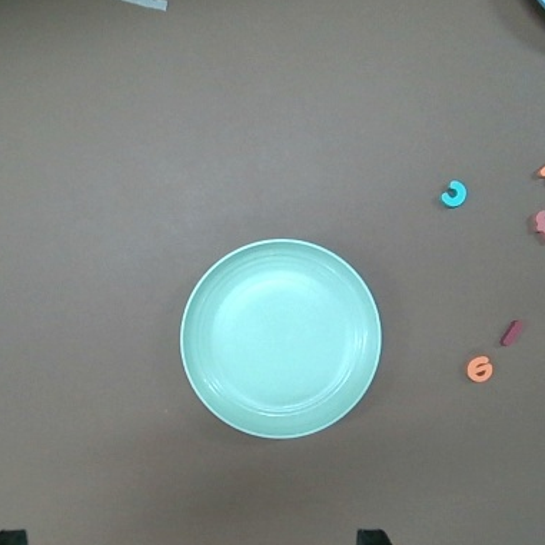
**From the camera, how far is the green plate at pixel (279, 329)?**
56.2cm.

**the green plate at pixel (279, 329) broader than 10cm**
Yes.

